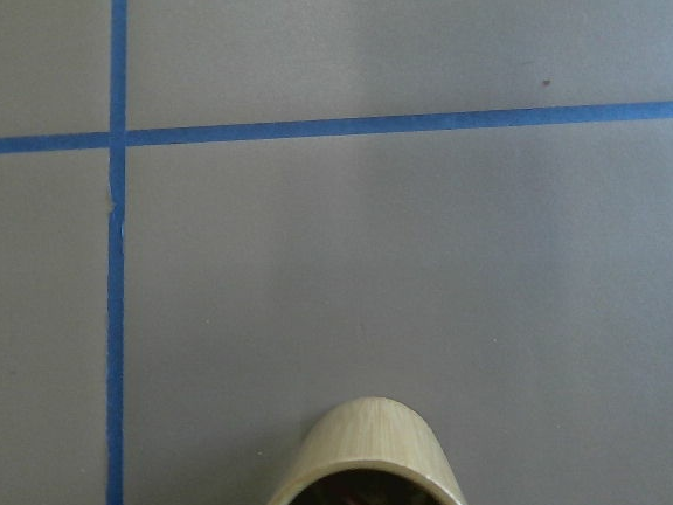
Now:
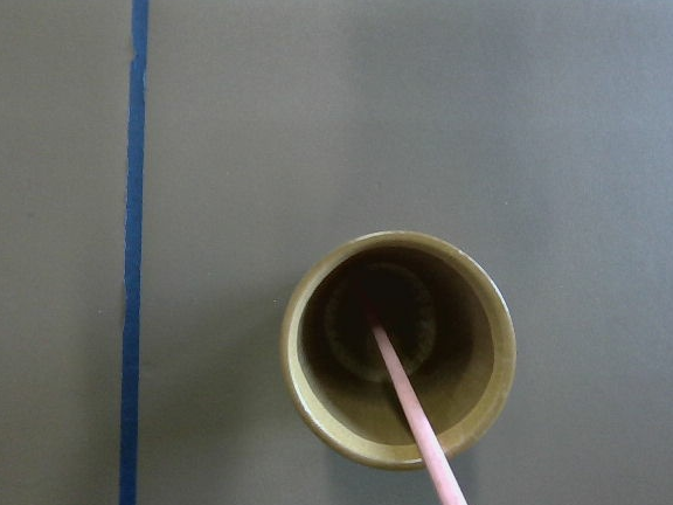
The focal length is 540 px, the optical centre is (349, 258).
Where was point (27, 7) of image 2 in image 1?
[7, 164]
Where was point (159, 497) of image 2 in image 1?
out of view
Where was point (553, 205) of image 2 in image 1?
[542, 340]
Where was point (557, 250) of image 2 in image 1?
[550, 388]
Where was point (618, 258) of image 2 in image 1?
[614, 394]
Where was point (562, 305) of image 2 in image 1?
[559, 447]
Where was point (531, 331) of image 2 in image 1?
[527, 476]
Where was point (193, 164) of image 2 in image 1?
[173, 313]
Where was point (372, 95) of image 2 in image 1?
[350, 235]
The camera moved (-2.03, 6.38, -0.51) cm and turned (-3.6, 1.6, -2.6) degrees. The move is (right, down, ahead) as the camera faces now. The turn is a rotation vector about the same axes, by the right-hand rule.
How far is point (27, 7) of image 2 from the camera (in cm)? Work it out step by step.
In image 1: (7, 164)
Lens distortion: small
Corrected for the turn = (7, 164) rotated by (3.6, -1.6, 2.6) degrees = (-14, 110)
Shift in y = 110 - 7 = 103 px
Pixels from centre = 110 - 258 = -148 px
Depth = (focal length * move down - pixels from centre * move ahead) / shift = (540 * 6.38 - (-148) * (-0.51)) / 103 = (3445.2 - 75.48) / 103 = 3369.72 / 103 = 32.7 cm
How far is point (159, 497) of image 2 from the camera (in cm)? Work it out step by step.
In image 1: out of view, so can't triangulate
Estimated depth: about 31.4 cm
